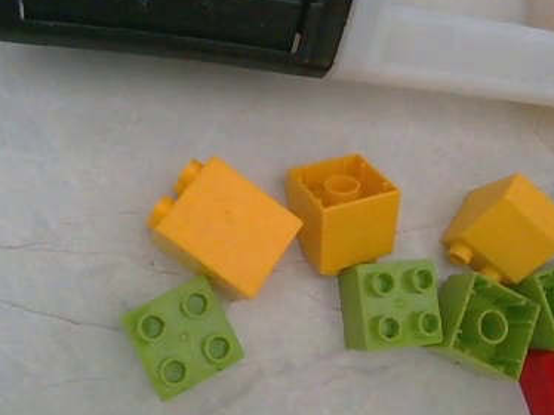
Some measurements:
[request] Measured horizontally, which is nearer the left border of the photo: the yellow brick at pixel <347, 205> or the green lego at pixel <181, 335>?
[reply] The green lego
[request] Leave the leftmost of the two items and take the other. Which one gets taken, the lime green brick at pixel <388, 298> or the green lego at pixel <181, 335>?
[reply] The lime green brick
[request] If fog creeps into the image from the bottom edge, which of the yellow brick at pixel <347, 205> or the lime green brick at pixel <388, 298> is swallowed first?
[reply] The lime green brick
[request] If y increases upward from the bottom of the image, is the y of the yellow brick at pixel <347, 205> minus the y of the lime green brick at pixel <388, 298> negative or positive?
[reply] Positive
